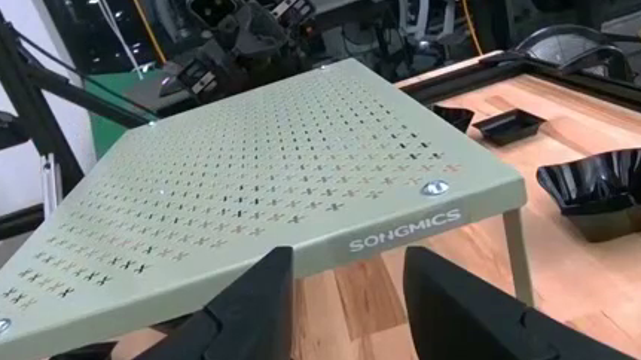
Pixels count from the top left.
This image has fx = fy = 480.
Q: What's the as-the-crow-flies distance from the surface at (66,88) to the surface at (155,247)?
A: Around 58.1 cm.
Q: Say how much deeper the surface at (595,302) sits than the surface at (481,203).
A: Around 13.4 cm.
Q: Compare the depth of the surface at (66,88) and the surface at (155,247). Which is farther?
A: The surface at (66,88).
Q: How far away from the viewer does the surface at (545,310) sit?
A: Around 31.0 cm.
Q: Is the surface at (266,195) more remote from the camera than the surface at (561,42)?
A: No.
